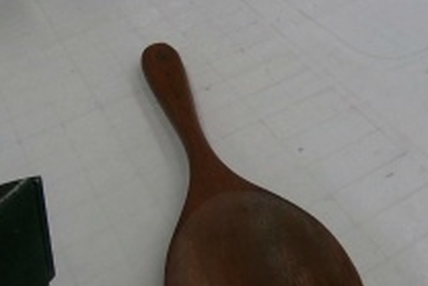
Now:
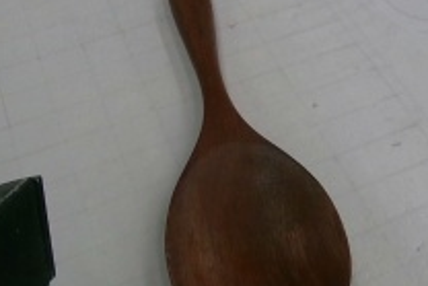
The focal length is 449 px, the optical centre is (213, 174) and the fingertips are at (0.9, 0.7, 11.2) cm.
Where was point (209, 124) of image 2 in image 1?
[196, 179]
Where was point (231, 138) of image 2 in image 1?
[221, 190]
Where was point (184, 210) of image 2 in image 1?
[181, 269]
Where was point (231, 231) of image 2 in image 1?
[234, 284]
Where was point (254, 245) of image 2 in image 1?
out of view
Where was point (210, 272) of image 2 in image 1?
out of view
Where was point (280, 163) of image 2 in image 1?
[276, 207]
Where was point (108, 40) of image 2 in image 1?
[87, 116]
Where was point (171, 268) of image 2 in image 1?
out of view
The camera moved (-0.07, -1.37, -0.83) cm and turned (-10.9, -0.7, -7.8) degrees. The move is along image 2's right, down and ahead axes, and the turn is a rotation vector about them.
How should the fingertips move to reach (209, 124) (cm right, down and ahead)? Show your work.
In image 1: (196, 179)
Lens distortion: small
Without the rotation = (196, 179) rotated by (10.9, 0.7, 7.8) degrees = (207, 91)
Shift in y = 91 - 124 = -33 px
Pixels from centre = 91 - 174 = -83 px
Depth = (focal length * move down - pixels from centre * move ahead) / shift = (449 * (-1.37) - (-83) * (-0.83)) / (-33) = (-615.13 - 68.89) / (-33) = -684.02 / (-33) = 20.7 cm
Right of the camera = (x - centre x) * depth / focal length = (209 - 213) * 20.7 / 449 = -0.2 cm
Down from the camera = (y - centre y) * depth / focal length = (124 - 174) * 20.7 / 449 = -2.3 cm
From the fingertips = (right, down, depth) - fingertips = (-0.2, -2.3, 20.7) - (0.9, 0.7, 11.2) = (-1.1, -3.0, 9.5) cm
Between the fingers? no
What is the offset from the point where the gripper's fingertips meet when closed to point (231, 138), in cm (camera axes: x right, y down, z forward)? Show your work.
In image 1: (221, 190)
Lens distortion: small
Without the rotation = (221, 190) rotated by (10.9, 0.7, 7.8) degrees = (230, 106)
Shift in y = 106 - 138 = -32 px
Pixels from centre = 106 - 174 = -68 px
Depth = (focal length * move down - pixels from centre * move ahead) / shift = (449 * (-1.37) - (-68) * (-0.83)) / (-32) = (-615.13 - 56.44) / (-32) = -671.57 / (-32) = 21.0 cm
Right of the camera = (x - centre x) * depth / focal length = (231 - 213) * 21.0 / 449 = 0.8 cm
Down from the camera = (y - centre y) * depth / focal length = (138 - 174) * 21.0 / 449 = -1.7 cm
From the fingertips = (right, down, depth) - fingertips = (0.8, -1.7, 21.0) - (0.9, 0.7, 11.2) = (-0.1, -2.4, 9.8) cm
Between the fingers? no
